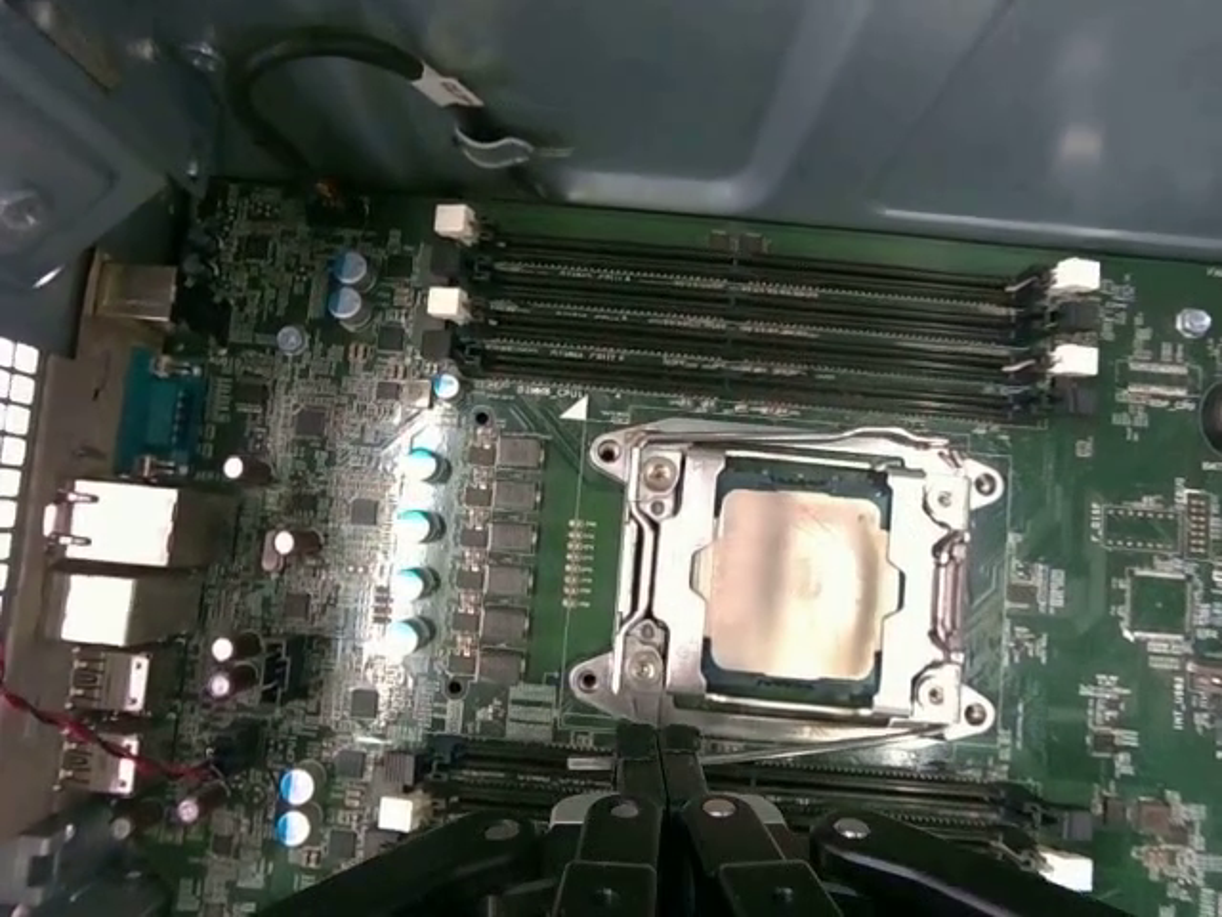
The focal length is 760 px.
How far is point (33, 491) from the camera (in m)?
0.152
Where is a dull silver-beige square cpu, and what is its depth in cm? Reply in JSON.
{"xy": [791, 572], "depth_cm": 17.8}
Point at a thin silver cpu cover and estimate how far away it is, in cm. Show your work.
Position in the image: (951, 572)
Edge pixels: (619, 582), (965, 596)
Span in pixels = sqrt((965 - 619)^2 + (596 - 582)^2) = 346 px
True span: about 8.2 cm
Distance = focal length * true span / span in pixels = 760 * 8.2 / 346 = 18.0 cm
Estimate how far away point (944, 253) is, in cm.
19.1
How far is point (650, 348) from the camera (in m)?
0.188
